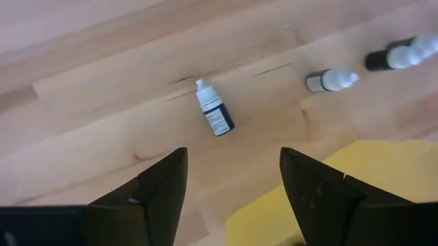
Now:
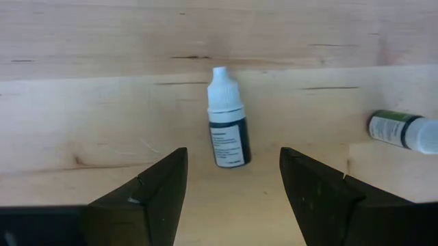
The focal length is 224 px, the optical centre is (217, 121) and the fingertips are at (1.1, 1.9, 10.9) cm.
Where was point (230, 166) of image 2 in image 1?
[222, 133]
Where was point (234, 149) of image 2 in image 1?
[221, 122]
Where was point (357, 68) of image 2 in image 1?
[285, 52]
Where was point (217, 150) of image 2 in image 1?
[212, 126]
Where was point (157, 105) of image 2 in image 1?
[171, 112]
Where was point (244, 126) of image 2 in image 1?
[223, 107]
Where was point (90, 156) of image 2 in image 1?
[142, 153]
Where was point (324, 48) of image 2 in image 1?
[259, 47]
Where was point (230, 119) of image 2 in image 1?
[213, 106]
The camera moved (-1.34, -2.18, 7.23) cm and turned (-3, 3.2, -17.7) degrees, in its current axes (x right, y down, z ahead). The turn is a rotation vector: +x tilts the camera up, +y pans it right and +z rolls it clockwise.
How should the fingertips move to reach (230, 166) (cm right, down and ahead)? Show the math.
Match in image 1: (222, 133)
Lens distortion: small
Corrected for the turn = (222, 133) rotated by (3, -3.2, 17.7) degrees = (208, 120)
Disparity in y = 120 - 166 = -46 px
Pixels from centre = 120 - 121 = -1 px
Depth = (focal length × move down - pixels from centre × move ahead) / disparity = (224 × (-2.18) - (-1) × 7.23) / (-46) = (-488.32 - (-7.23)) / (-46) = -481.09 / (-46) = 10.5 cm
Right of the camera = (x - centre x) × depth / focal length = (230 - 217) × 10.5 / 224 = 0.6 cm
Down from the camera = (y - centre y) × depth / focal length = (166 - 121) × 10.5 / 224 = 2.1 cm
From the fingertips = (right, down, depth) - fingertips = (0.6, 2.1, 10.5) - (1.1, 1.9, 10.9) = (-0.5, 0.2, -0.4) cm
Between the fingers? yes
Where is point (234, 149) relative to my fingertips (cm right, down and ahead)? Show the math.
Match in image 1: (221, 122)
Lens distortion: small
Corrected for the turn = (221, 122) rotated by (3, -3.2, 17.7) degrees = (210, 110)
Disparity in y = 110 - 149 = -39 px
Pixels from centre = 110 - 121 = -11 px
Depth = (focal length × move down - pixels from centre × move ahead) / disparity = (224 × (-2.18) - (-11) × 7.23) / (-39) = (-488.32 - (-79.53)) / (-39) = -408.79 / (-39) = 10.5 cm
Right of the camera = (x - centre x) × depth / focal length = (234 - 217) × 10.5 / 224 = 0.8 cm
Down from the camera = (y - centre y) × depth / focal length = (149 - 121) × 10.5 / 224 = 1.3 cm
From the fingertips = (right, down, depth) - fingertips = (0.8, 1.3, 10.5) - (1.1, 1.9, 10.9) = (-0.3, -0.6, -0.4) cm
Between the fingers? yes
